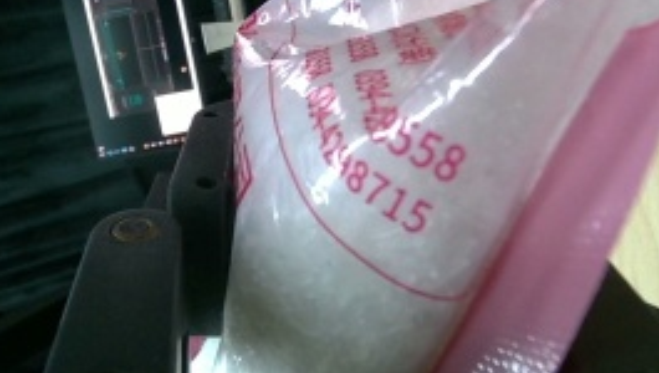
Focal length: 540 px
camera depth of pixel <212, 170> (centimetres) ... 9
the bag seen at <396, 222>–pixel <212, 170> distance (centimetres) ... 4
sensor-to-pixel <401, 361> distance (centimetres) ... 7
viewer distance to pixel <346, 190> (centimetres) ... 7
